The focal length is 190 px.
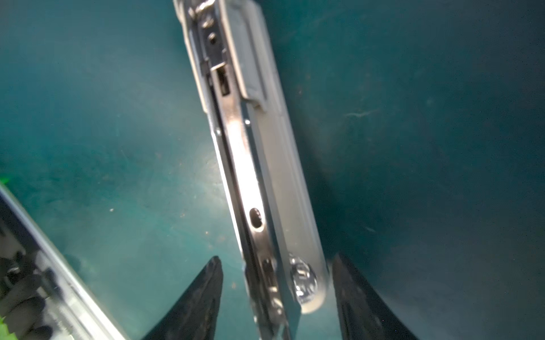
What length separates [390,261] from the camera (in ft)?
0.30

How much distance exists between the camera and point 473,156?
7.6cm

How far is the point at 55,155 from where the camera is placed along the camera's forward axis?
0.560 feet

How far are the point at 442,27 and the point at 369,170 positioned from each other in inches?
2.31

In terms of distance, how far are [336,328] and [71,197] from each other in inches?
9.18

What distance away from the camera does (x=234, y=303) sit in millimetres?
127

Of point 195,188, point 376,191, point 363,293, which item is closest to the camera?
point 363,293

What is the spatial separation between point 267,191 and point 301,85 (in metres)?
0.05

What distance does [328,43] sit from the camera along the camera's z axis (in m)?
0.09

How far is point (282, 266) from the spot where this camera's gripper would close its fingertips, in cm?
1.2

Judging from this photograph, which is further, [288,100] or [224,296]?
[224,296]

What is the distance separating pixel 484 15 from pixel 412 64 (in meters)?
0.03

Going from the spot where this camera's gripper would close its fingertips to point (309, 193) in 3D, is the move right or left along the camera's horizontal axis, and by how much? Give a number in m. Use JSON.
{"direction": "right", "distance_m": 0.020}

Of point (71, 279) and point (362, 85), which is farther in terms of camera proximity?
point (71, 279)

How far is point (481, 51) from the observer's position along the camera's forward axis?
7.1cm

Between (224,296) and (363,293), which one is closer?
(363,293)

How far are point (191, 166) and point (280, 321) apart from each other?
92mm

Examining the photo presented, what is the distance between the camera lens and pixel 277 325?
0.08 metres

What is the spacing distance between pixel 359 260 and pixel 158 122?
142mm

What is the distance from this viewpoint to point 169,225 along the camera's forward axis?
0.450 ft

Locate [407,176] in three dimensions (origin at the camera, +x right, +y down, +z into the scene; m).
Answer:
(0.059, 0.008, 0.085)

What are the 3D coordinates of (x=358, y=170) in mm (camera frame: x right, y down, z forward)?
(40, 6, 91)

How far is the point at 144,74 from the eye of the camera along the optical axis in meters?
0.12

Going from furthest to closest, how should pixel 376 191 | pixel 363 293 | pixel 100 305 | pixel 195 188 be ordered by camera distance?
pixel 100 305 > pixel 195 188 > pixel 376 191 > pixel 363 293

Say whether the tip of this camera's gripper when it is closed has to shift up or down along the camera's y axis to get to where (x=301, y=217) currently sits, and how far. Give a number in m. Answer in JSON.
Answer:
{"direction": "up", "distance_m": 0.023}

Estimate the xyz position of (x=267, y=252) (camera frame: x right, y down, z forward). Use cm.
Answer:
(-0.3, 3.9, 8.2)

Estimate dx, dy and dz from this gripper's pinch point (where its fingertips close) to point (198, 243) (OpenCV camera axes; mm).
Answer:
(-51, 6, 36)
